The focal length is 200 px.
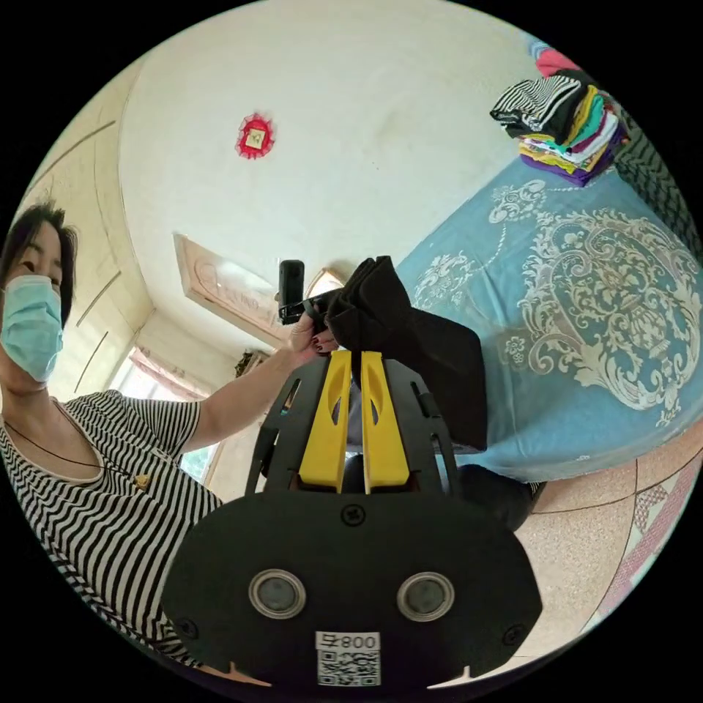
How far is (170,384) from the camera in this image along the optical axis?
2.35 m

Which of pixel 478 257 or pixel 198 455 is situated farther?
pixel 198 455

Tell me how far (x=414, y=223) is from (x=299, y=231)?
60.4 cm

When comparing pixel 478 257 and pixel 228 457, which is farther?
pixel 228 457

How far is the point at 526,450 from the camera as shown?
19.3 centimetres

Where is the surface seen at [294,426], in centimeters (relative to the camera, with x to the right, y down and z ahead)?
(-2.3, 2.7, 7.4)

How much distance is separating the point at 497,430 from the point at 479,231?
0.60m

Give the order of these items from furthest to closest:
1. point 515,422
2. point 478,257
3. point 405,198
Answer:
point 405,198 > point 478,257 > point 515,422

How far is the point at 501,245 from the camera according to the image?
40.0cm

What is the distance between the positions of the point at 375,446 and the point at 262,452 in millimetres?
41

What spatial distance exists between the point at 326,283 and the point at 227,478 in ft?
10.33

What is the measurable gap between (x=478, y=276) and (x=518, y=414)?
368 millimetres

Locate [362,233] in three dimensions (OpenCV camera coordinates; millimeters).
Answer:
(43, -628, 933)

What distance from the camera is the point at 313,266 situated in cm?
119.0

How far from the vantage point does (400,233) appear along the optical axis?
2.935 feet

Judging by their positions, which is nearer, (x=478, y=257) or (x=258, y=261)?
(x=478, y=257)

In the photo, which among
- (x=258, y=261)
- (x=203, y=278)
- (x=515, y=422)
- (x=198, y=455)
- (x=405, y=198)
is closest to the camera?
(x=515, y=422)

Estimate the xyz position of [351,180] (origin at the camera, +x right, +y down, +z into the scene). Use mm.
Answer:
(-8, -774, 705)

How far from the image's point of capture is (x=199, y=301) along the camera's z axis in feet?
6.60

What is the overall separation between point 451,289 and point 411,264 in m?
0.42

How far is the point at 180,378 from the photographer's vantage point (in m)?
2.43

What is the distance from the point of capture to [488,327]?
354 mm

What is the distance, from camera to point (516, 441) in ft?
0.69
